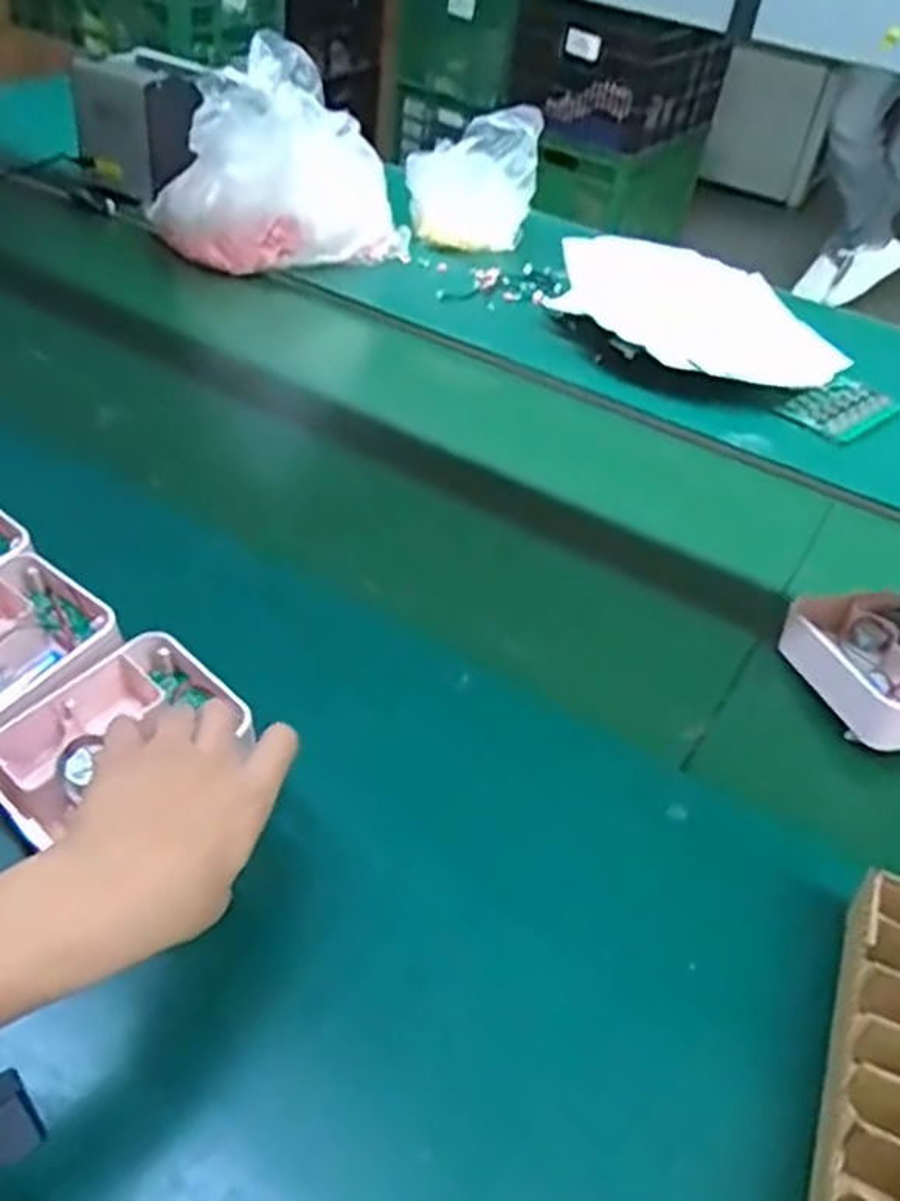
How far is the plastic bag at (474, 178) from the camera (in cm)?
119.5
